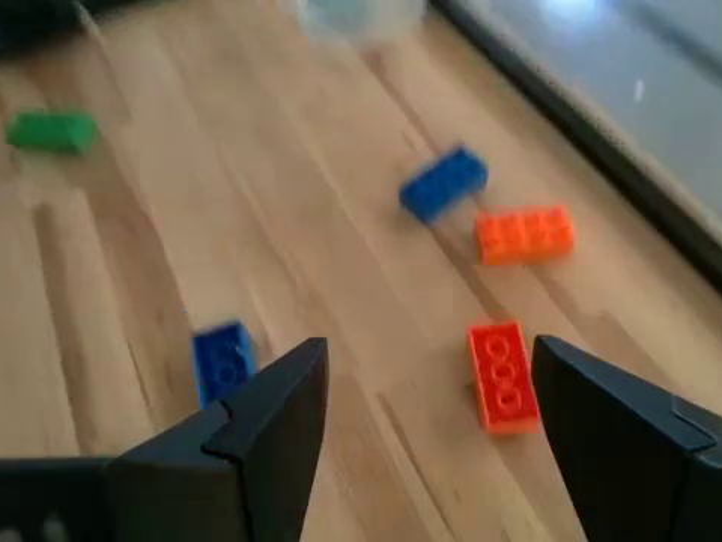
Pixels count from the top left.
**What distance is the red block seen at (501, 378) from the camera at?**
Close to 29 centimeters.

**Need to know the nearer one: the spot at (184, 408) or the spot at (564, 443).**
Going with the spot at (564, 443).

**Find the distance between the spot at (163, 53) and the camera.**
It's about 50 centimeters away.

